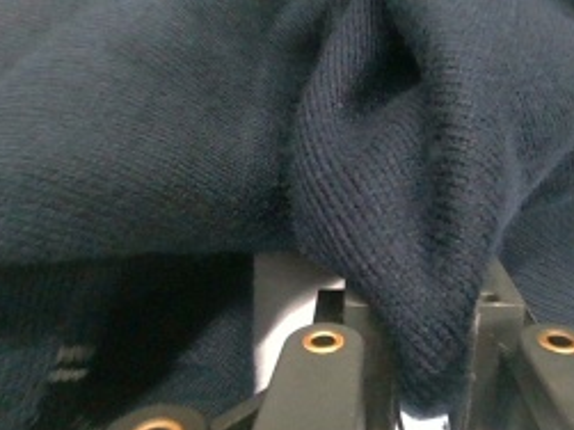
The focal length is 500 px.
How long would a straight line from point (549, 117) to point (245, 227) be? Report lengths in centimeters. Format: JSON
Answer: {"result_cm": 6.4}
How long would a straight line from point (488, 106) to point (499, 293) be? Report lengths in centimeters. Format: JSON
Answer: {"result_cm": 3.3}
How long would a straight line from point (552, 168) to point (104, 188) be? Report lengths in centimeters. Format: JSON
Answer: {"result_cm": 8.9}
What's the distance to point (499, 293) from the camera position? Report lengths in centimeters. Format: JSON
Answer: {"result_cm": 7.6}
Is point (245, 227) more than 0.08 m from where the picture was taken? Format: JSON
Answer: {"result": true}
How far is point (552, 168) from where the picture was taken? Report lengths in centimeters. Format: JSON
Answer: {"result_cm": 9.7}
